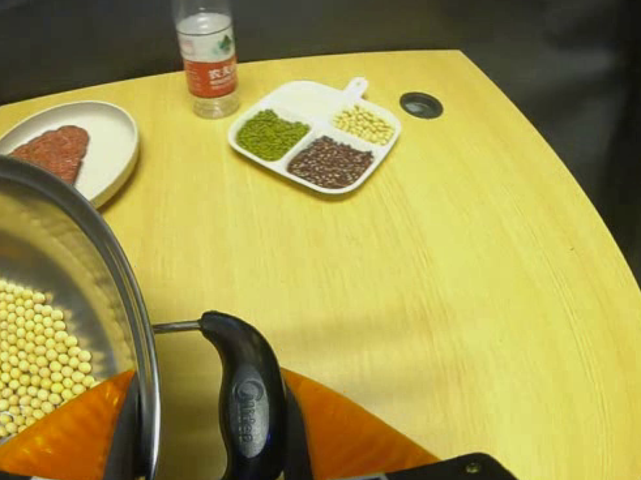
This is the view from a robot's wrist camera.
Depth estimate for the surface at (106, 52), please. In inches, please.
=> 18.7
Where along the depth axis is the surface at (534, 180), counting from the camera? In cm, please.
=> 42.7
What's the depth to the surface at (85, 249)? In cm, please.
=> 15.1
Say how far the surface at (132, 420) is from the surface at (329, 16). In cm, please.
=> 58.4
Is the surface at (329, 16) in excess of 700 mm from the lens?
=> No
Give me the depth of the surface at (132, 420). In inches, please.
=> 4.0
